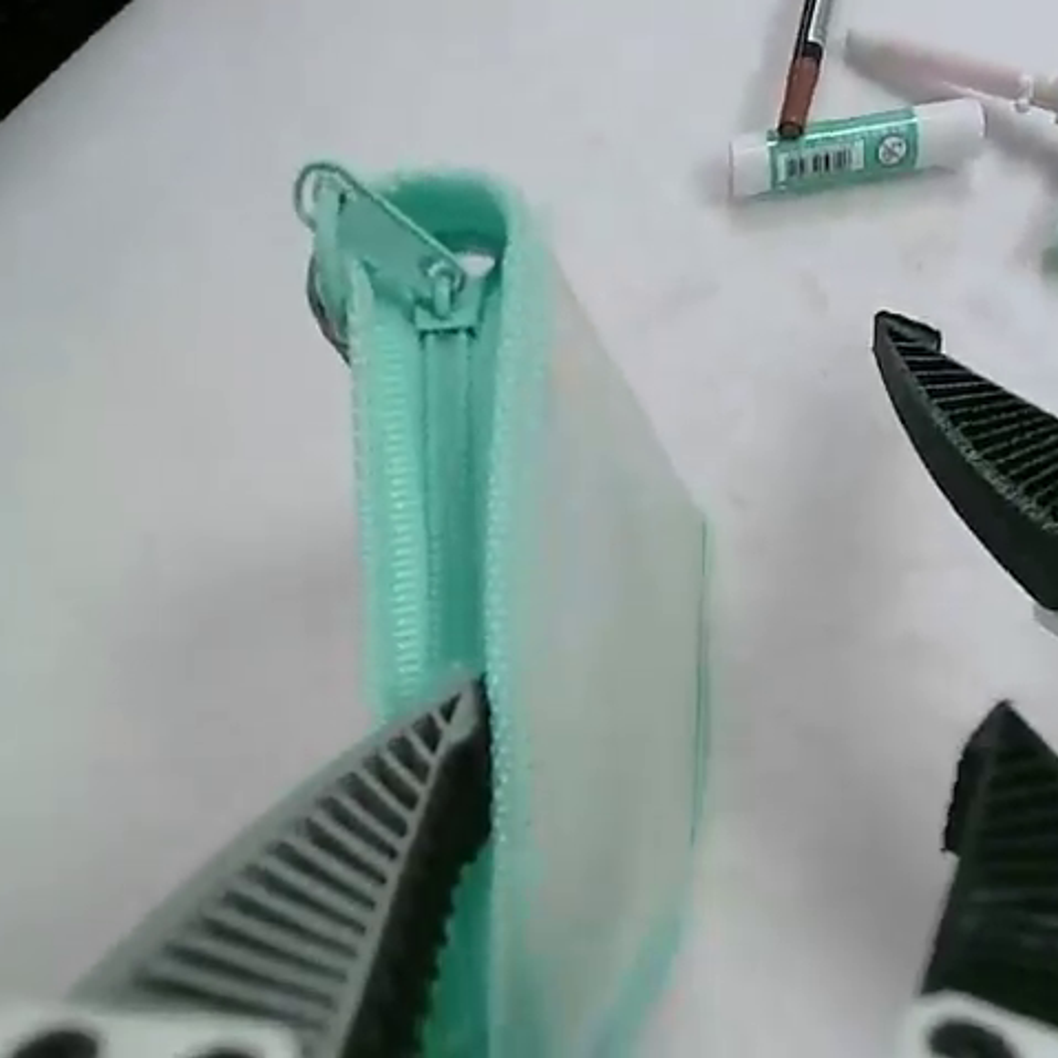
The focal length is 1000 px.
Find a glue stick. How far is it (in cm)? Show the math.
Pixel: (884, 144)
Opposite edges: (730, 168), (983, 129)
Size in pixels = √((983 − 730)² + (168 − 129)²) = 256 px
Real size ≈ 8.7 cm
Distance from the camera = focal length × real size / size in pixels = 1000 × 8.7 / 256 = 34.0 cm
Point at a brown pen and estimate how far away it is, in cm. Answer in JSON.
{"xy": [805, 67], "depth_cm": 37.2}
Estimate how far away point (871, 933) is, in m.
0.307
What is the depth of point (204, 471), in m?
0.391
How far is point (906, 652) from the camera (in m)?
0.322
